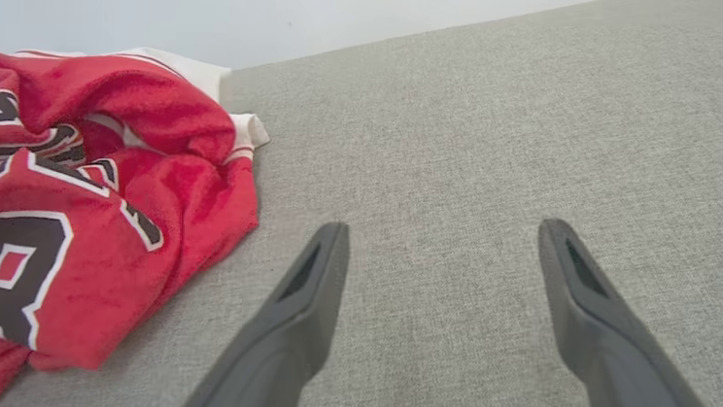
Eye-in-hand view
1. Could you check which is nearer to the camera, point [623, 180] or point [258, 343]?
Point [258, 343]
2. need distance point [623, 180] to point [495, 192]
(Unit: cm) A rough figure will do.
6cm
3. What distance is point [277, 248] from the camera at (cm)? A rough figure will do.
23cm
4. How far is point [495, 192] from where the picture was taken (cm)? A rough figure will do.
22cm
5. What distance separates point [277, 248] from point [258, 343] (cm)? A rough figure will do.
15cm
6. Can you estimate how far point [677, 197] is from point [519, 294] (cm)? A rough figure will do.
9cm
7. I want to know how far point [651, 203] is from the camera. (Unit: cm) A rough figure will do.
19cm
